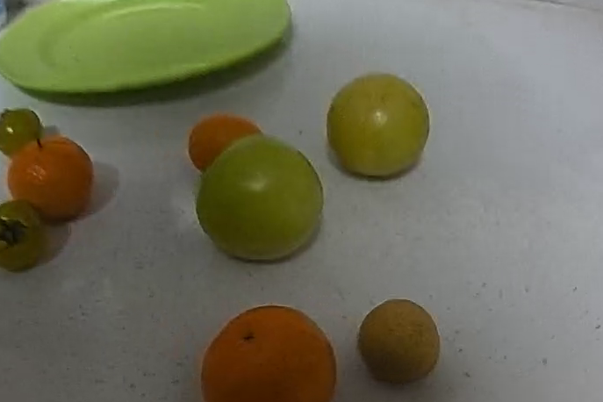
If the image were mistakenly rotated 180 degrees, which side of centre would the empty green plate near <146, 32> land on, left or right? -> right
Would moving the big orange near <269, 374> leftward in the camera view bring it horizontally closer to the brown round fruit near <400, 340>? -> no
If the empty green plate near <146, 32> were pushed to the left in the image, would it end up nearer the photo's centre? -> no
Sliding the brown round fruit near <400, 340> straight sideways in the image until it meets the large green fruit near <260, 198>, which direction would it travel: right or left? -> left
Reading the photo as a north-up map, which of the large green fruit near <260, 198> or the big orange near <269, 374> would you reach first when walking in from its northern edge? -> the large green fruit
